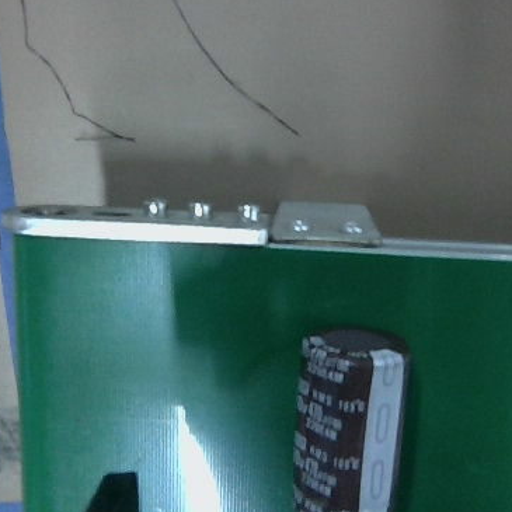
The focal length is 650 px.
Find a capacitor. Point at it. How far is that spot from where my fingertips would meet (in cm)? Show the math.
Where the fingertips would meet: pixel (324, 486), depth ≈ 16.0 cm
Capacitor: pixel (352, 378), depth ≈ 18.8 cm
Ahead = object depth − fingertip depth = 18.8 − 16.0 = 2.8 cm
Right of the fingertips ≈ 1.0 cm
Down from the fingertips ≈ -2.1 cm
Straight-line distance = √(ahead² + right² + down²) = √(2.8² + 1.0² + (-2.1)²) = 3.6 cm
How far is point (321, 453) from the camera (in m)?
0.197
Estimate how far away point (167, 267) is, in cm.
19.5
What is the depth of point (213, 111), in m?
0.255
